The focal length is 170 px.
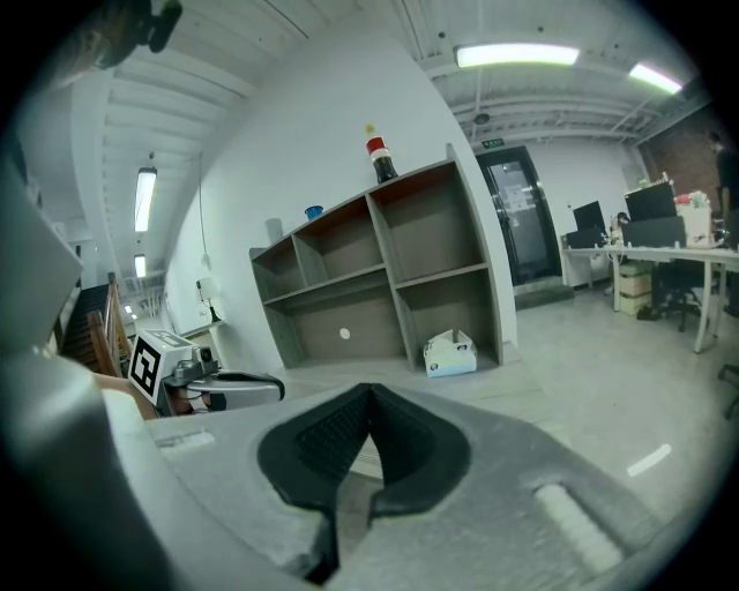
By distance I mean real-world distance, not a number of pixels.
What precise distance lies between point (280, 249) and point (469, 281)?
29.36 inches

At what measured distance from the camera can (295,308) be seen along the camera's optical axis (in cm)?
82.9

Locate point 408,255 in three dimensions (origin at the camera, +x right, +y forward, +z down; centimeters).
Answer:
(12.5, 57.0, -13.4)

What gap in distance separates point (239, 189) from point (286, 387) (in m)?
1.204

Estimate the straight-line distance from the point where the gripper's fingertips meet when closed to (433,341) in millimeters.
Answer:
449

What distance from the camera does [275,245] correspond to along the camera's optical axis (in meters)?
0.633

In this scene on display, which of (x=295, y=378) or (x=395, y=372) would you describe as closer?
(x=395, y=372)

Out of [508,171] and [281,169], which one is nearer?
[281,169]

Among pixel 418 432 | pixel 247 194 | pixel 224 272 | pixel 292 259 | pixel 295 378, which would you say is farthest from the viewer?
pixel 224 272

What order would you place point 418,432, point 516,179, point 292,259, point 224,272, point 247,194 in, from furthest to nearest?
point 516,179, point 224,272, point 247,194, point 292,259, point 418,432

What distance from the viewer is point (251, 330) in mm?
1059

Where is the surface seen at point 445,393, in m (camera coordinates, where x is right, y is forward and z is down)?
(0.185, 0.382, 0.244)

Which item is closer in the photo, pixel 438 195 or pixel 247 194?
pixel 438 195

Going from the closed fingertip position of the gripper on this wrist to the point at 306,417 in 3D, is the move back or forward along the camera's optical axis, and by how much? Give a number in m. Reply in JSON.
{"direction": "back", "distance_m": 0.042}

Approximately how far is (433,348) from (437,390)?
0.125 meters

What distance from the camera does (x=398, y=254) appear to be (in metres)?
0.581

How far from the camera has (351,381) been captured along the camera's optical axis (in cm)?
56.2

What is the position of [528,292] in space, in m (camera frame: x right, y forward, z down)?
(2.634, 2.330, -0.048)

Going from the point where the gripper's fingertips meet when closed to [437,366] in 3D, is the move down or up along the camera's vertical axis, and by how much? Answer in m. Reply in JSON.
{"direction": "down", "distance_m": 0.145}

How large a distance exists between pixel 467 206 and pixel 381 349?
580 mm

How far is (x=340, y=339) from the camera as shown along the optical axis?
2.485 feet

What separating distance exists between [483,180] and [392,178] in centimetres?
29.1

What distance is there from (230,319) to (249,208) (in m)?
0.889

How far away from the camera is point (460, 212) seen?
18.78 inches

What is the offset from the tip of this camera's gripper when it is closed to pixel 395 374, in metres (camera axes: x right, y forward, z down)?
(0.087, 0.430, 0.206)

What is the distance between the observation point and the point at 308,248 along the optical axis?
0.642 m

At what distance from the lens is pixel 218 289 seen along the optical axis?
1.179 m
